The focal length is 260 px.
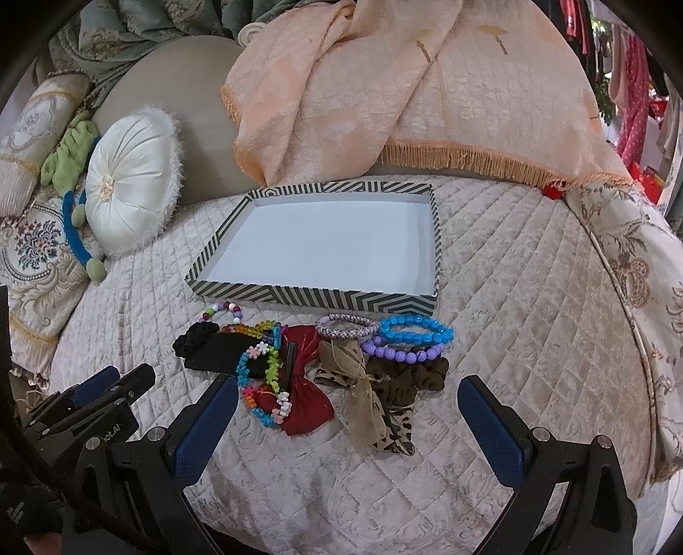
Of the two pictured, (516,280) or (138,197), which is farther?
(138,197)

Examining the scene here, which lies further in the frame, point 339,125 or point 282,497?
point 339,125

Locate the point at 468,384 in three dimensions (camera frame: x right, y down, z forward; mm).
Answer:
(54, 35, 101)

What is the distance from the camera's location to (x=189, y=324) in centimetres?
32.1

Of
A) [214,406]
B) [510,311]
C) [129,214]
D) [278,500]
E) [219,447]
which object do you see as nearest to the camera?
[214,406]

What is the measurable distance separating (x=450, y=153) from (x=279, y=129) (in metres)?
0.328

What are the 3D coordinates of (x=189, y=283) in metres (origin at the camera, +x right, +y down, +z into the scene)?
(-0.216, -0.028, 0.323)

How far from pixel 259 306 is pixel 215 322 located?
0.060 m

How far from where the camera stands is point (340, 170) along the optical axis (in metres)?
0.468

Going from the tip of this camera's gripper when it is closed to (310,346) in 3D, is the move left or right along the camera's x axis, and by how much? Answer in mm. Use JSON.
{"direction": "left", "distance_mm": 33}

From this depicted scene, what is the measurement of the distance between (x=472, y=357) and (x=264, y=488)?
0.767ft

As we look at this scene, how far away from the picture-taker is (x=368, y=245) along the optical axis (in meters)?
0.351

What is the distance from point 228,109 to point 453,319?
0.590 metres

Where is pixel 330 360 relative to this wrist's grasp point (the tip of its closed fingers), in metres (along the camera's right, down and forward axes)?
(-0.013, 0.016, 0.110)

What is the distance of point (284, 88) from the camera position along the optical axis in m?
0.362

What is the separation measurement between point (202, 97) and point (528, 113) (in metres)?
0.695

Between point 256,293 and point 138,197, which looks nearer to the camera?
point 256,293

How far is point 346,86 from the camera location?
1.175 feet

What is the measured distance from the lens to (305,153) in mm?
464

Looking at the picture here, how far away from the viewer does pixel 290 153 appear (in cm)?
47.2

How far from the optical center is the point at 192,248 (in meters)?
0.444

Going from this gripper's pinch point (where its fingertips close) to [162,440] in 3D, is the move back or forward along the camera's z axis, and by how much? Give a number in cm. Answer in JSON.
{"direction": "back", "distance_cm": 6.9}

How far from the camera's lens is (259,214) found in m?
0.449

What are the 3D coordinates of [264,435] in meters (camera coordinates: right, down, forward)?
(-0.075, 0.124, 0.218)

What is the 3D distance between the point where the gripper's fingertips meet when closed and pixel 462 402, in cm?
5.8

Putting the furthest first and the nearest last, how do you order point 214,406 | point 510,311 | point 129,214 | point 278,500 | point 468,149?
point 129,214 → point 468,149 → point 510,311 → point 278,500 → point 214,406

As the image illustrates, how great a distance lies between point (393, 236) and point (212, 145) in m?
0.499
